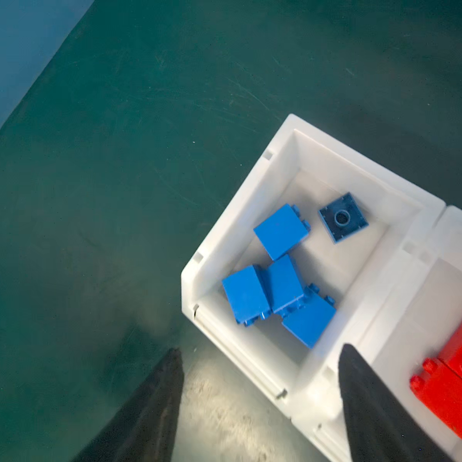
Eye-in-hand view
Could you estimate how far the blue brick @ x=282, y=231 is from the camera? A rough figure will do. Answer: Maybe 23 cm.
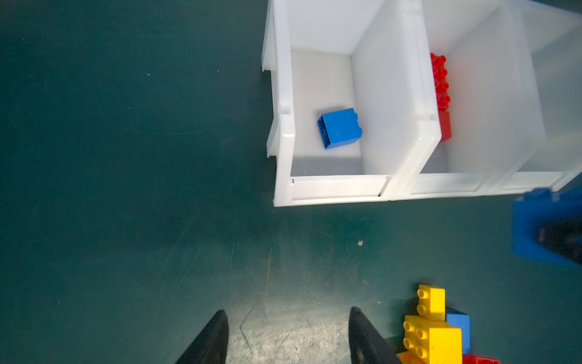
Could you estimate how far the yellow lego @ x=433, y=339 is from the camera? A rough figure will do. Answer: Maybe 20 cm.
